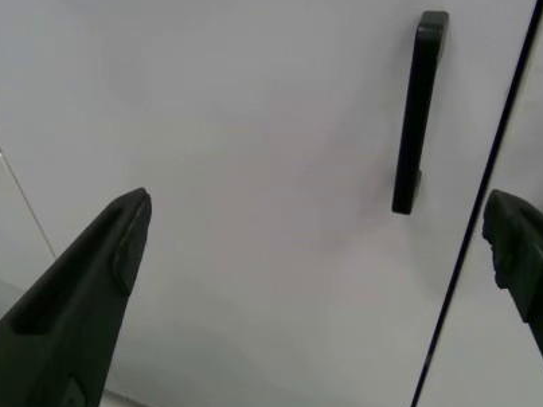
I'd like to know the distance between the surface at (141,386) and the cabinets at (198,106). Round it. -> Looks like 48 centimetres.
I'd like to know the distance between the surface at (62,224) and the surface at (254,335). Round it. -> Looks like 22 centimetres.
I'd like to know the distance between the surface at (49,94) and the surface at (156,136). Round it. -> Looks like 9 centimetres.
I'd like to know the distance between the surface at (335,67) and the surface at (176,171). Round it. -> Looks like 15 centimetres.
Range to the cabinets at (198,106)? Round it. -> Its depth is about 28 centimetres.
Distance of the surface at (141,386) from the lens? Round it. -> I'd estimate 62 centimetres.
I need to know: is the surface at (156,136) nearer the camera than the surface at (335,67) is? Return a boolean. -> false
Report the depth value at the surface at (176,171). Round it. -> Depth: 32 centimetres.
